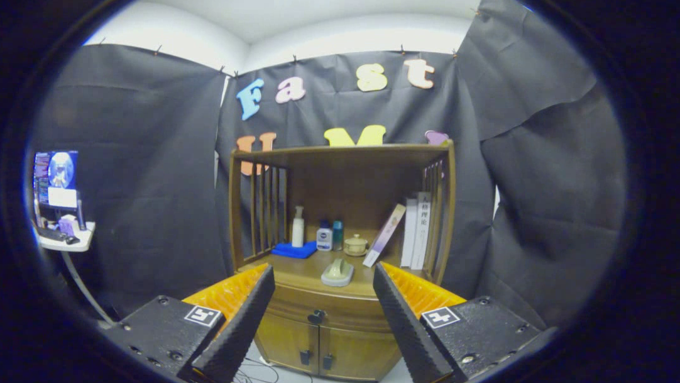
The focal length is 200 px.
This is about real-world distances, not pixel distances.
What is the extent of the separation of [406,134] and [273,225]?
89.8cm

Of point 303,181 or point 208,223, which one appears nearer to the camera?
point 303,181

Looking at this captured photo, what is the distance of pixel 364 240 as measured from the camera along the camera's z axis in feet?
2.376

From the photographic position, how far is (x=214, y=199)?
1.249 metres

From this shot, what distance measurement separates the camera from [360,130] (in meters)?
1.144

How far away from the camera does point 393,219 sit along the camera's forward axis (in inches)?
22.61

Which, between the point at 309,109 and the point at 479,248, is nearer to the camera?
the point at 479,248

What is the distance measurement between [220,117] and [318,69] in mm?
893

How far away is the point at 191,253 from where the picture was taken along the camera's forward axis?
3.364 ft

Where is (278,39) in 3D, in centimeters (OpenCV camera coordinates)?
(-73.8, -215.9, 170.7)

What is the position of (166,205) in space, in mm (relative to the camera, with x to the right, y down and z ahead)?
(-1085, 116, 912)

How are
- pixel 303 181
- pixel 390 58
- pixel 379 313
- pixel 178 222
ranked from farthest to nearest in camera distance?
pixel 390 58
pixel 178 222
pixel 303 181
pixel 379 313

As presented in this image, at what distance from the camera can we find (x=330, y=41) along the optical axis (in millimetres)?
1450

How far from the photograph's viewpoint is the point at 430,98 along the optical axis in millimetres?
1049

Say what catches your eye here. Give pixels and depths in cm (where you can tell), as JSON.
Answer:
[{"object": "blue cloth", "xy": [294, 249], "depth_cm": 68.7}, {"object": "drawer", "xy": [316, 310], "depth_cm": 43.0}, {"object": "cabinet", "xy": [324, 341]}, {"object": "pump bottle", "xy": [298, 226], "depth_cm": 78.6}, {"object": "lidded jar", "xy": [355, 245], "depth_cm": 69.3}]

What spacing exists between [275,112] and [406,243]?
4.200ft

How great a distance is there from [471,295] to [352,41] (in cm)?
244.1

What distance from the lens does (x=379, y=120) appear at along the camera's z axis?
3.673 ft
